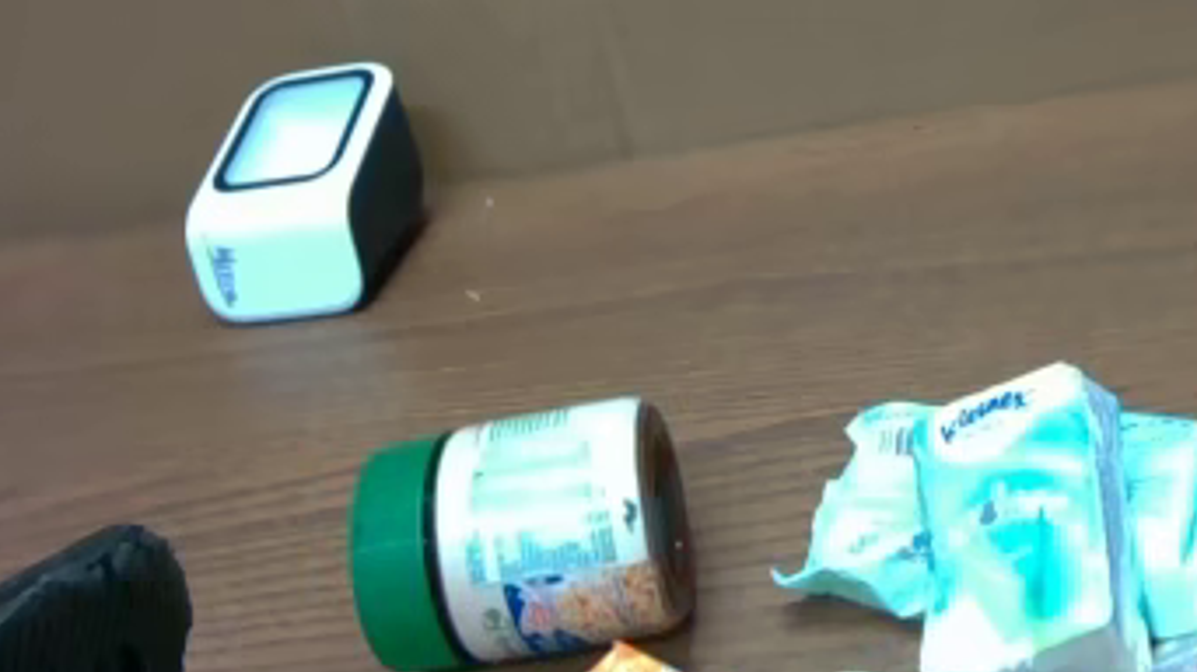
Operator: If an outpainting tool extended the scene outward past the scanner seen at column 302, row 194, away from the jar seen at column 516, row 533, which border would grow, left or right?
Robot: Left.
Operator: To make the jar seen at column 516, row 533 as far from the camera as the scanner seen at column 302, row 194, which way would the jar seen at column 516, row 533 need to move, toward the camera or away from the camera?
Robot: Away from the camera.
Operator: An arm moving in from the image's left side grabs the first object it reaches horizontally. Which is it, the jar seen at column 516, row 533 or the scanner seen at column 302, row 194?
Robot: The scanner.
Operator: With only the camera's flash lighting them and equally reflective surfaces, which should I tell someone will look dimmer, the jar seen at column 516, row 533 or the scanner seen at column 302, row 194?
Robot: The scanner.
